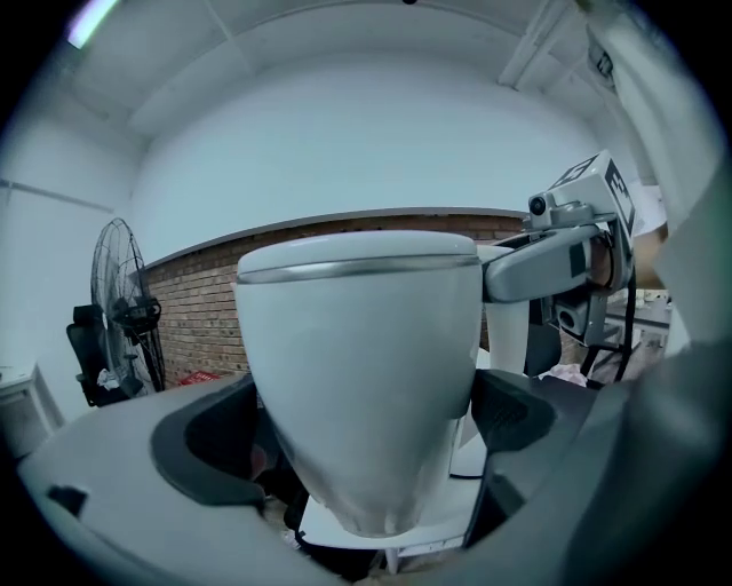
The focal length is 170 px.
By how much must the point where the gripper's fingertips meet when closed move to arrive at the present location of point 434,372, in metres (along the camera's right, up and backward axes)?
(0.024, 0.013, 0.031)

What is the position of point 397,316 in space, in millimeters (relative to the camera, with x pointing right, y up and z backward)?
(11, -10, -70)

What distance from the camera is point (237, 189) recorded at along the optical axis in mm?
761

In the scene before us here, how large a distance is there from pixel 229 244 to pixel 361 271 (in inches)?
49.80

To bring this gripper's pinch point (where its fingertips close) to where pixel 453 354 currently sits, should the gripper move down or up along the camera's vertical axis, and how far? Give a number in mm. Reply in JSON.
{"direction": "up", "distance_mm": 21}

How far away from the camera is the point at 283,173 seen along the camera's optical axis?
0.752 metres

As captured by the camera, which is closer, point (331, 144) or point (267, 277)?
point (267, 277)

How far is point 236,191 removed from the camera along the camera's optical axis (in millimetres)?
762

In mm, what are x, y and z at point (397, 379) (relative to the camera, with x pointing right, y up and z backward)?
(13, -40, -74)

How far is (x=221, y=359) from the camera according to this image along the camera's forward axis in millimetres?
938

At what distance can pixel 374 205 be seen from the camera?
0.756 metres

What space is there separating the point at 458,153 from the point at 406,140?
290mm

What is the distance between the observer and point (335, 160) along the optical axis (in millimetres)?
744

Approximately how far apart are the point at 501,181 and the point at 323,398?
121.6cm

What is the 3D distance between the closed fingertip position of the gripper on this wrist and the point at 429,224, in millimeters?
945

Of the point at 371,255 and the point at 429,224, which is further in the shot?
the point at 429,224

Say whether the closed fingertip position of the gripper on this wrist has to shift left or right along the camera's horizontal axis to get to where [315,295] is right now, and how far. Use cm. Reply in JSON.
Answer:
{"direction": "left", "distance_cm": 3.0}

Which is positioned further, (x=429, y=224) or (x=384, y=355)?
(x=429, y=224)

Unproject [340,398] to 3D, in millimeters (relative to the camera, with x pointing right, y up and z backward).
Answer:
(-14, -50, -73)

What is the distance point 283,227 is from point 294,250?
0.930 meters

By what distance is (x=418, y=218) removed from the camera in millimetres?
888

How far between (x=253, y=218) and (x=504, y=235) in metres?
1.460

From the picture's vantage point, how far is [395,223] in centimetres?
89.2

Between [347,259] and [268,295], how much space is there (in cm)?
4.0

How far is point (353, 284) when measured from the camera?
6.7cm
